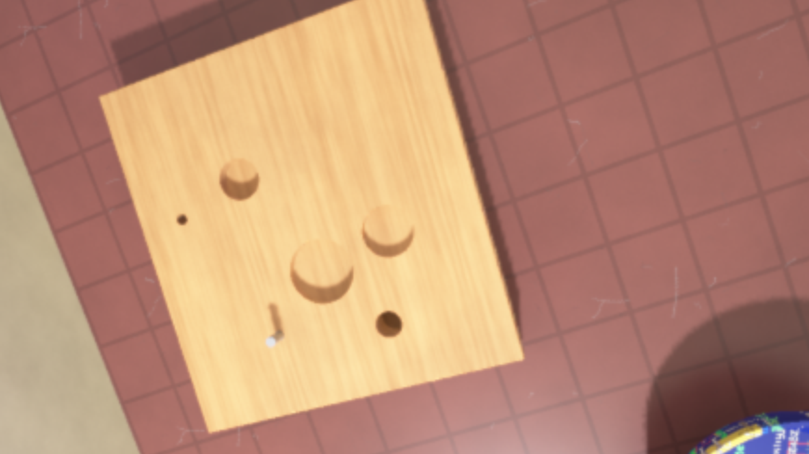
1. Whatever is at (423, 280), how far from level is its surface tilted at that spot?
Around 0°
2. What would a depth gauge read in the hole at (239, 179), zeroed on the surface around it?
Around 0.8 centimetres
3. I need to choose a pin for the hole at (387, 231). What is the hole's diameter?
Around 2.4 centimetres
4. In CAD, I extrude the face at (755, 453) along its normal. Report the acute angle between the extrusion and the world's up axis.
Around 0°
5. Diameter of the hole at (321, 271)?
Around 3.1 centimetres
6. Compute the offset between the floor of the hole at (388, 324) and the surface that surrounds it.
Around 2.0 centimetres
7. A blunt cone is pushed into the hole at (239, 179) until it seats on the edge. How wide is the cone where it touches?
Around 2.0 centimetres
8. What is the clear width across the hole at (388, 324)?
Around 1.3 centimetres
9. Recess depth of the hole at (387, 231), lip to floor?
Around 0.5 centimetres
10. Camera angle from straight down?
Around 9°
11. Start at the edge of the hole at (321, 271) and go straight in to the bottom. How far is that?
Around 0.7 centimetres
